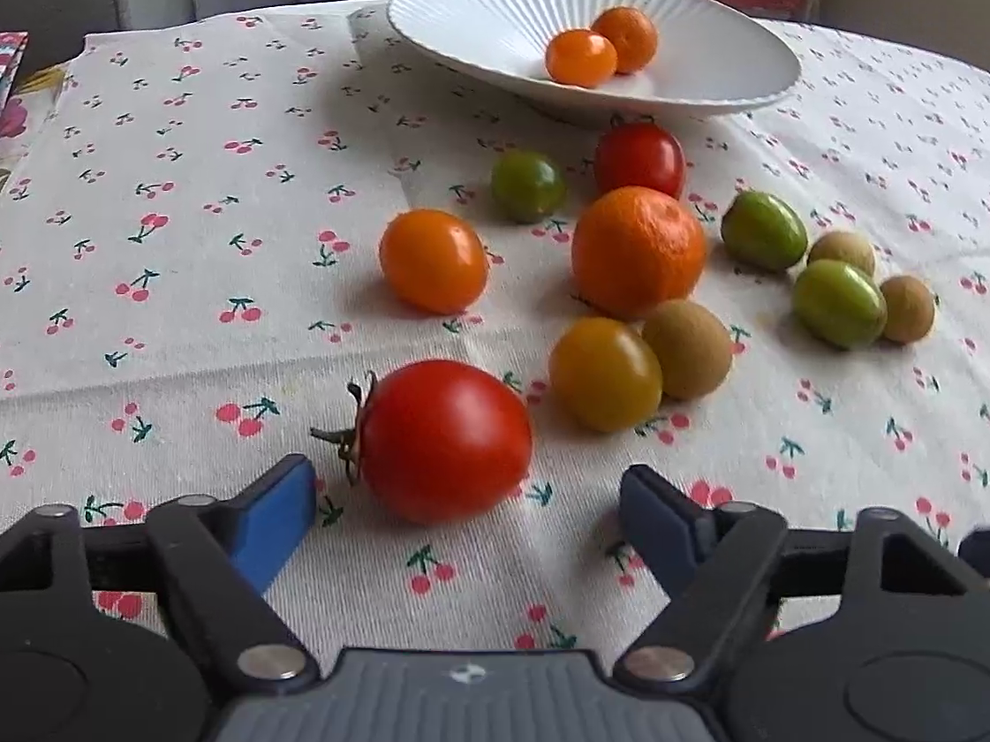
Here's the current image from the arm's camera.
**Question:** The large red tomato near 444,441 narrower than 7.8 cm? (yes/no)
**Answer:** Yes.

**Question:** If you use the white ribbed plate near 488,17 as a reference, is the mandarin on the left or the right in the photo?
**Answer:** Right.

**Question:** The mandarin is the destination. Which way should the large red tomato near 444,441 be pushed: left or right?
**Answer:** Right.

**Question:** Does the large red tomato near 444,441 have to move farther from or closer to the camera to get to the white ribbed plate near 488,17?
**Answer:** Farther.

**Question:** Looking at the mandarin, would the white ribbed plate near 488,17 have to come closer to the camera or go farther from it to end up there?
**Answer:** Closer.

